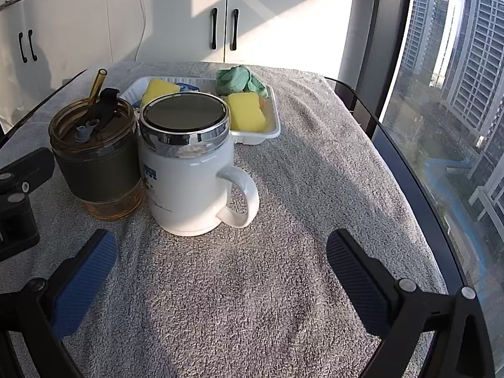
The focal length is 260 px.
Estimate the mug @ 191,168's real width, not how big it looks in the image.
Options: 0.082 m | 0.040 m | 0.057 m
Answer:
0.082 m
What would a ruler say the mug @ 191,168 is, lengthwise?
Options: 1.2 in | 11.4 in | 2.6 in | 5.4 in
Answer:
5.4 in
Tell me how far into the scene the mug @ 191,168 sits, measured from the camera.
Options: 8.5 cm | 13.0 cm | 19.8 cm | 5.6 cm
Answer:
19.8 cm
